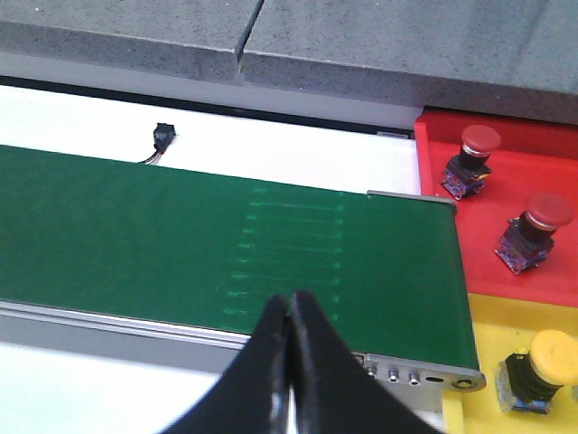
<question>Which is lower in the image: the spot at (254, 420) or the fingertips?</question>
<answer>the spot at (254, 420)</answer>
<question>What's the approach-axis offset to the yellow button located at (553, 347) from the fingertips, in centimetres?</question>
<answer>15 cm</answer>
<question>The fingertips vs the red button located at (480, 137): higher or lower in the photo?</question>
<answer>lower</answer>
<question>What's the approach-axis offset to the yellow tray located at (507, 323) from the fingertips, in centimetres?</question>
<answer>23 cm</answer>
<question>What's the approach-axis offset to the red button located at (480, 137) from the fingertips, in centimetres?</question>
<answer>34 cm</answer>
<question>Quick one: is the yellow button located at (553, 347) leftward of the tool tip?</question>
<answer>no</answer>
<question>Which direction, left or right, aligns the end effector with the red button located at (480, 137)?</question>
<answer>right</answer>
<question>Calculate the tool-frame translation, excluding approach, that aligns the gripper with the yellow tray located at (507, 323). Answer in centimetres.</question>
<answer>right 19 cm, then down 16 cm</answer>
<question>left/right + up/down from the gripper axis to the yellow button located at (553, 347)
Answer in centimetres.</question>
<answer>right 17 cm, then down 12 cm</answer>
